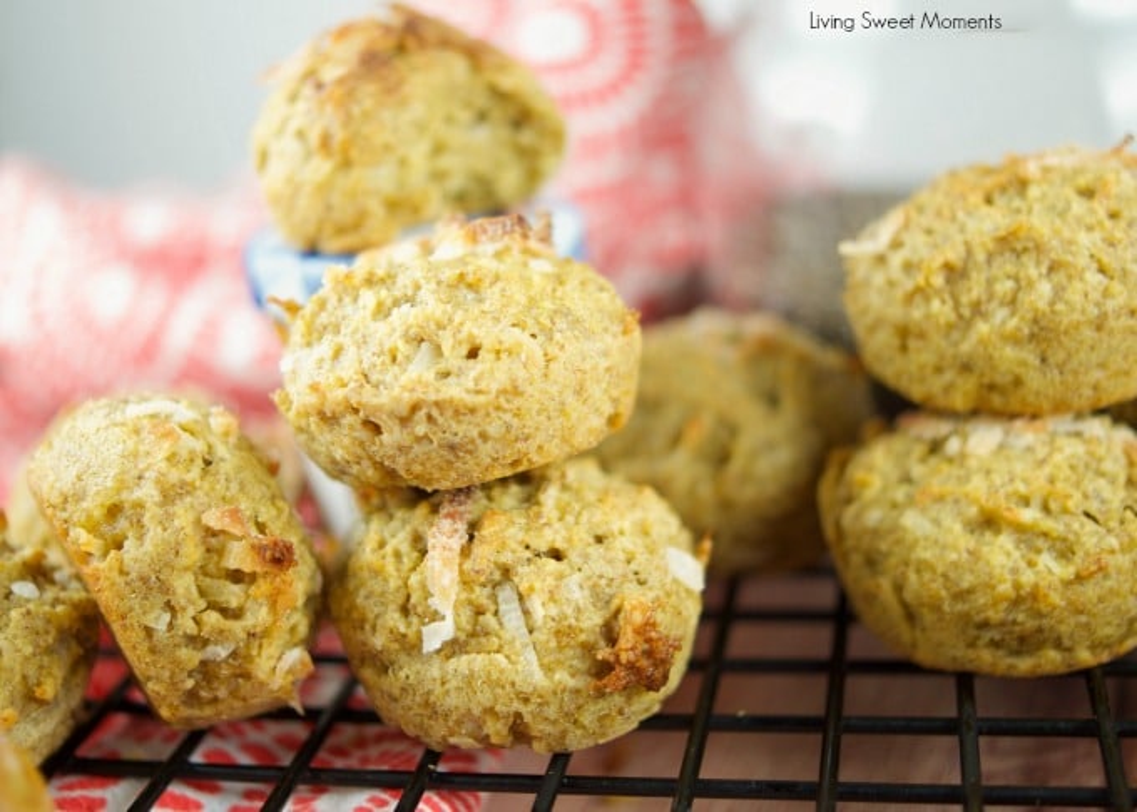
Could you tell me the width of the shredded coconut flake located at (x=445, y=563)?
0.2 inches
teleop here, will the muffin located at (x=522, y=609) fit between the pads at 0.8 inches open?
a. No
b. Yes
a.
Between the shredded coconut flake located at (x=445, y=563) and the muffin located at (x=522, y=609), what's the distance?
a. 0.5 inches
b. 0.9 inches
a.
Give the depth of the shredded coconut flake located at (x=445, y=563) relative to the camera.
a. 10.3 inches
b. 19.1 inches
a.
